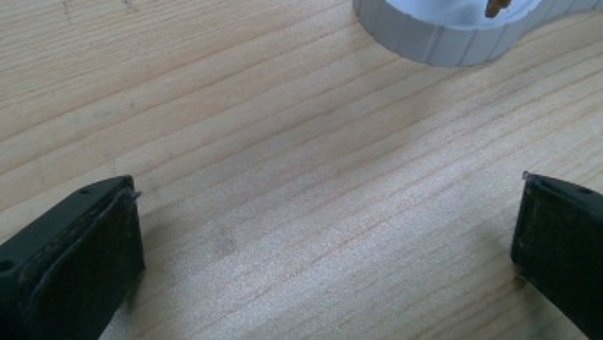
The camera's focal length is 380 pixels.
1. Depth reading at the spot at 501,291?
A) 0.03 m
B) 0.06 m
C) 0.09 m
D) 0.16 m
C
2. Estimate the real-world distance between the spot at 543,155 and the spot at 230,23.
A) 0.05 m
B) 0.11 m
C) 0.03 m
D) 0.21 m
B
3. Range to the spot at 543,155?
A) 0.11 m
B) 0.23 m
A
4. please estimate depth for the spot at 108,319
A) 0.11 m
B) 0.07 m
B
5. Ranking the spot at 339,59 and the spot at 164,284 by distance from the camera, which comes out farther?
A) the spot at 164,284
B) the spot at 339,59
B
6. How far back from the lens is the spot at 388,94?
A) 0.08 m
B) 0.12 m
B
7. Distance from camera to the spot at 230,23: does it exceed 0.2 m?
A) No
B) Yes
A
